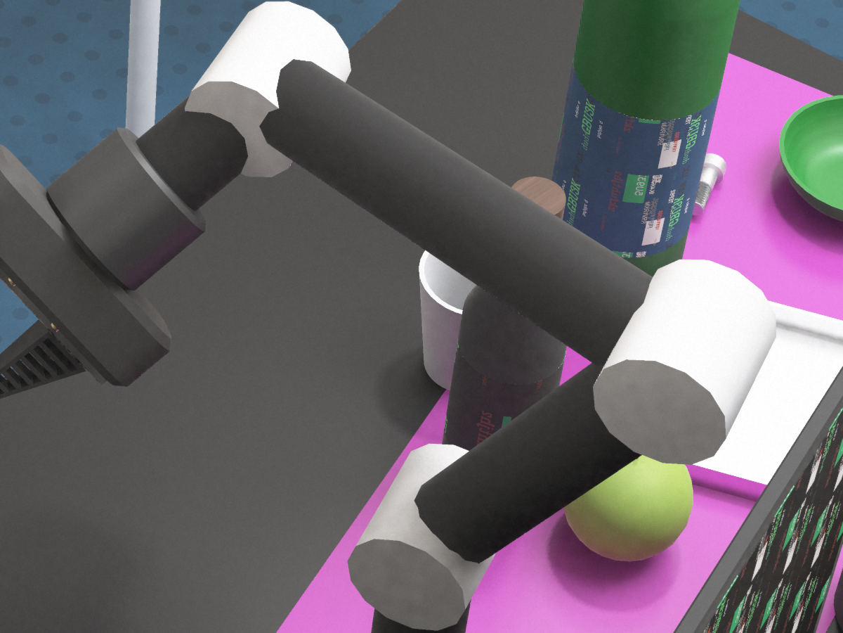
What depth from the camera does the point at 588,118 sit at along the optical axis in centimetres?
189.9

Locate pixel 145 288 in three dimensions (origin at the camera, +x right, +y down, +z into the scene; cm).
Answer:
(-16.6, -1.7, 196.4)

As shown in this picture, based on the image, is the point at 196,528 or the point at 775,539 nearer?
the point at 775,539

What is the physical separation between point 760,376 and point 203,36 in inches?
63.23

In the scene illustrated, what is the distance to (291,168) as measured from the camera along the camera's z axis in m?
2.044

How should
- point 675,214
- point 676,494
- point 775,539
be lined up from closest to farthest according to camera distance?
point 775,539
point 676,494
point 675,214

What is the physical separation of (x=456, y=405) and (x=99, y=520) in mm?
212

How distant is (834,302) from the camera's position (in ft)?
6.595

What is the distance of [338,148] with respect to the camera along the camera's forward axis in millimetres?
1611

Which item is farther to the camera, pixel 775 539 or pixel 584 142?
pixel 584 142

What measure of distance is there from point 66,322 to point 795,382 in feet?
1.618

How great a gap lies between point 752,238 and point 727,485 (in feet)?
0.692

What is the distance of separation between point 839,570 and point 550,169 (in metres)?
0.347

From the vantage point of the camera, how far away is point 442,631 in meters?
1.642

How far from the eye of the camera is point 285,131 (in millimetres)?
1643

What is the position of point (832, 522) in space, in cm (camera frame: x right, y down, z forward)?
(18.9, 9.5, 150.2)

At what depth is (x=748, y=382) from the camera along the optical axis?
1.450 meters

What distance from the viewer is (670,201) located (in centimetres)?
193.6

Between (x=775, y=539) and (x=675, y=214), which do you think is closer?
(x=775, y=539)

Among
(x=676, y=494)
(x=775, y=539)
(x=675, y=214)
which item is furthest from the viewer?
(x=675, y=214)

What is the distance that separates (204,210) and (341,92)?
1.282ft

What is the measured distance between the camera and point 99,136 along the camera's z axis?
10.999 feet

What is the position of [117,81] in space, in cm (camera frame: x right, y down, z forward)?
(-31.8, -24.6, 341.0)
